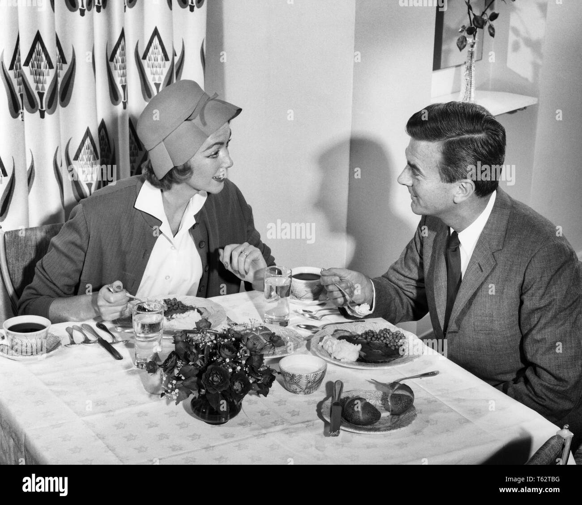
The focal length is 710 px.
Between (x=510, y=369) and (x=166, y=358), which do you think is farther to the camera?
(x=510, y=369)

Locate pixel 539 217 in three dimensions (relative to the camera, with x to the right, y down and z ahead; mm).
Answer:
(730, -103, 2078)

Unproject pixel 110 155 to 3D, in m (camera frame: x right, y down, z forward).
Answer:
(-0.75, -0.40, 2.93)

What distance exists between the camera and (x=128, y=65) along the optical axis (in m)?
2.88

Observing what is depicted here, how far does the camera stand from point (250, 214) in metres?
2.75

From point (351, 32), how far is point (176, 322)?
2227mm

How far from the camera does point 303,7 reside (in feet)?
11.5

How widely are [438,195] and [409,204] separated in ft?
5.26

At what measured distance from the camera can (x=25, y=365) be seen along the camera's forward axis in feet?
5.82

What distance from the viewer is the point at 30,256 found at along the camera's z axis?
2439mm

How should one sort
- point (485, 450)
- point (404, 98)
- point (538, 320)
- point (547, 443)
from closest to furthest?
1. point (547, 443)
2. point (485, 450)
3. point (538, 320)
4. point (404, 98)

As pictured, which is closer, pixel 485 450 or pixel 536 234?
pixel 485 450

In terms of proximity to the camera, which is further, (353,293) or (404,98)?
(404,98)

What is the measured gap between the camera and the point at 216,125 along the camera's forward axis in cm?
231

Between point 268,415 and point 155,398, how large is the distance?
27 cm

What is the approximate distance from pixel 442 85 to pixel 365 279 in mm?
2216

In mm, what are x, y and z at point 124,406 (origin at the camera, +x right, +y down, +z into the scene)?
(-378, 349, 1608)

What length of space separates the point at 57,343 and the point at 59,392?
0.25m

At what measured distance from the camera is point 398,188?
369 cm

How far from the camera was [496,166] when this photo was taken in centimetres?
206

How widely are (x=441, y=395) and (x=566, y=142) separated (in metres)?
3.48

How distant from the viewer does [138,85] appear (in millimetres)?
2912

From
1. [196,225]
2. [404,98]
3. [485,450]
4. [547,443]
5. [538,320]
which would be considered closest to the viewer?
[547,443]
